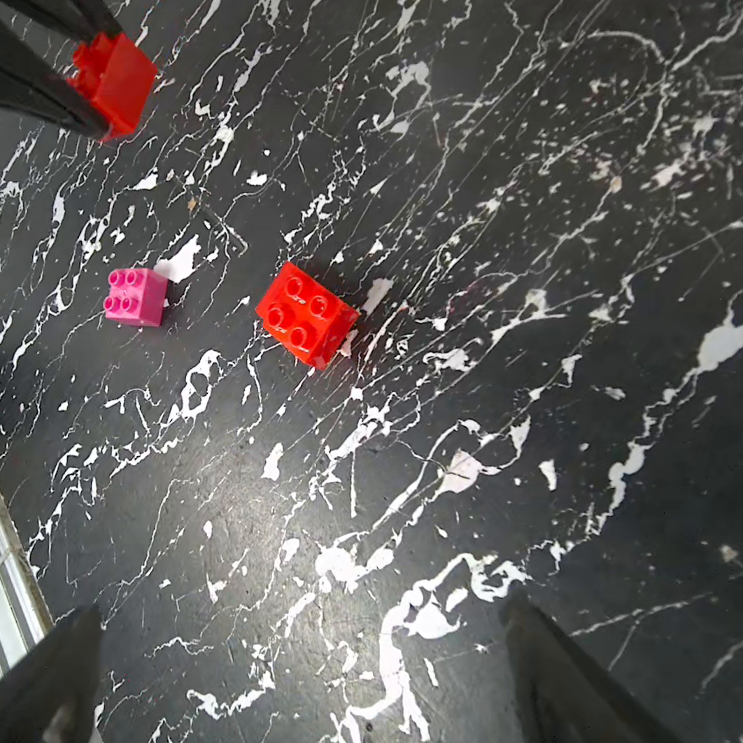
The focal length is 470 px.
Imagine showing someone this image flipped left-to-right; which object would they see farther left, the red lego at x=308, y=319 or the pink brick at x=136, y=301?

the red lego

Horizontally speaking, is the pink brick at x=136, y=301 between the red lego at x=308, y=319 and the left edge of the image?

yes

